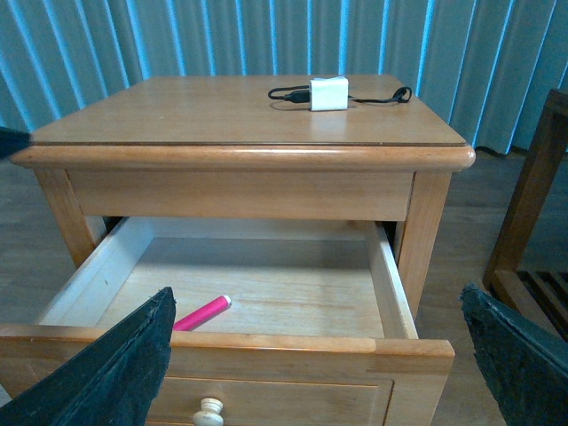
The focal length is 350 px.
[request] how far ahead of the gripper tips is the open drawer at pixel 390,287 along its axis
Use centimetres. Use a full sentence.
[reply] The along-axis distance from the fingertips to the open drawer at pixel 390,287 works out to 21.0 cm.
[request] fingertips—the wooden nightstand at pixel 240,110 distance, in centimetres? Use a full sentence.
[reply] The gap between the jaw tips and the wooden nightstand at pixel 240,110 is about 40.4 cm.
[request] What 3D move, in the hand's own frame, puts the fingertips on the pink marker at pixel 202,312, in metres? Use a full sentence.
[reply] The TCP reaches the pink marker at pixel 202,312 after a tool-frame translation of 0.106 m to the left, 0.238 m down and 0.230 m forward.
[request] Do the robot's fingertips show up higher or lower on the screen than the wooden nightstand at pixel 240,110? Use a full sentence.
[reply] The robot's fingertips are lower in the image.
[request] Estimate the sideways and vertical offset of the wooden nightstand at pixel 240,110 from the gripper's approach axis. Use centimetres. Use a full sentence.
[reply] To line the gripper up with the wooden nightstand at pixel 240,110 in its own frame, it should move 6.7 cm to the left and 4.1 cm down.
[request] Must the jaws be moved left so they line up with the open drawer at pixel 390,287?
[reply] no
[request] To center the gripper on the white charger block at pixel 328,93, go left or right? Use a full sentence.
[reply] Horizontally, the white charger block at pixel 328,93 is offset from the gripper to the right.
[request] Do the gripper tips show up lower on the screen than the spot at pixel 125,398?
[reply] No.
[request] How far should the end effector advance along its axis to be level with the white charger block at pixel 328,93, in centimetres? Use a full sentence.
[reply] The axial distance from the jaws to the white charger block at pixel 328,93 is 38.6 cm.
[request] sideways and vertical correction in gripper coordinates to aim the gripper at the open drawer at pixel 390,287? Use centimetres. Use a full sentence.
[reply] The alignment correction needed for the open drawer at pixel 390,287 in gripper coordinates is 10.3 cm to the right and 18.1 cm down.
